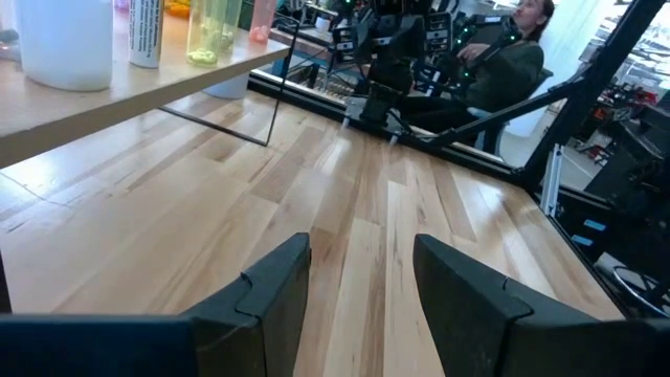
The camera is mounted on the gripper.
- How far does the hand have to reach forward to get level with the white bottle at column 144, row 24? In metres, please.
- It's 0.121 metres.
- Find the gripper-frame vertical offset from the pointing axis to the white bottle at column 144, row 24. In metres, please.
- The gripper should go 0.080 metres up.
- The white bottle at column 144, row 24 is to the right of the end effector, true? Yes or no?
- No.
